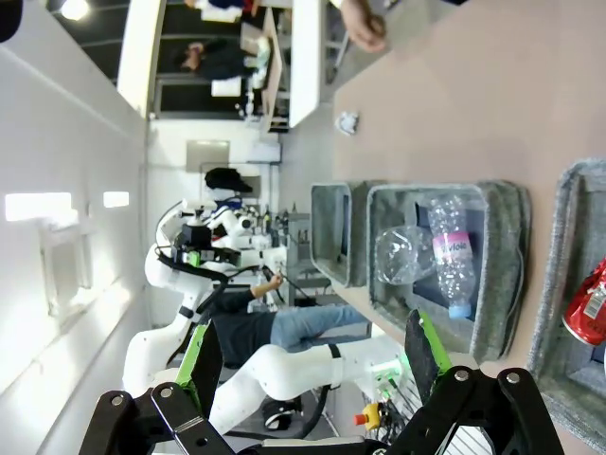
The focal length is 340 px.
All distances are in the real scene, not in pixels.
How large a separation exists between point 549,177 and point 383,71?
48.1 cm

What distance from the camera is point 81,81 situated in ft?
8.842

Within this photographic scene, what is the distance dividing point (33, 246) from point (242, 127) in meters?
4.385

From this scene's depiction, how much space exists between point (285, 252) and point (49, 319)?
194.3 cm

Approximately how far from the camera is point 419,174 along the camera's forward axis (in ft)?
1.905

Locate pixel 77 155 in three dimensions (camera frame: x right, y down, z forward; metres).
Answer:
(-2.188, -0.780, 2.842)

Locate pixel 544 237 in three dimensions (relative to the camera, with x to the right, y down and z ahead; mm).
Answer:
(276, 2, 321)

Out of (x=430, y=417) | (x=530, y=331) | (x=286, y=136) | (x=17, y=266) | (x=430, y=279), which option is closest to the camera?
(x=430, y=417)

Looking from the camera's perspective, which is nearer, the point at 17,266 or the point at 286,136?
the point at 17,266

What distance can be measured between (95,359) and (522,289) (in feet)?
11.884

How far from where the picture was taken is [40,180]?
6.989 feet

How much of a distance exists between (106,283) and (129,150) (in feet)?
7.006

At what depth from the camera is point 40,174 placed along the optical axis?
2.122m

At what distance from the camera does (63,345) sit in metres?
2.269

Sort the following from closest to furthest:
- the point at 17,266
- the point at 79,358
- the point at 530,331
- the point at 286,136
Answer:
the point at 530,331 < the point at 17,266 < the point at 79,358 < the point at 286,136

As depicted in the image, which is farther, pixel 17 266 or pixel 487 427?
pixel 17 266

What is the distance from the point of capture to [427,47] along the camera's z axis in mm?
515

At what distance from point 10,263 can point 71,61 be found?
75.80 inches

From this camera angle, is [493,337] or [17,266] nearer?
[493,337]

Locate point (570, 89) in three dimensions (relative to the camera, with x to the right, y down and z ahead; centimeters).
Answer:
(28.9, -15.6, 26.2)

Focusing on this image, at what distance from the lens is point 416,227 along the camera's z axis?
1.746 ft

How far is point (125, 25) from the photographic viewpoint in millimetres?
4955

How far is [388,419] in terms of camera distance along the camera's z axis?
0.908 meters
